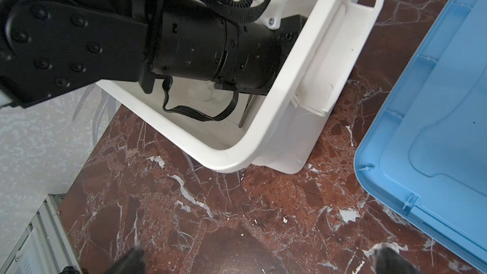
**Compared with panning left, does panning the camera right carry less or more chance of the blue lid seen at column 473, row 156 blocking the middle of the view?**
more

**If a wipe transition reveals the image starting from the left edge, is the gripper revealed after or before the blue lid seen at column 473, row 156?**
before

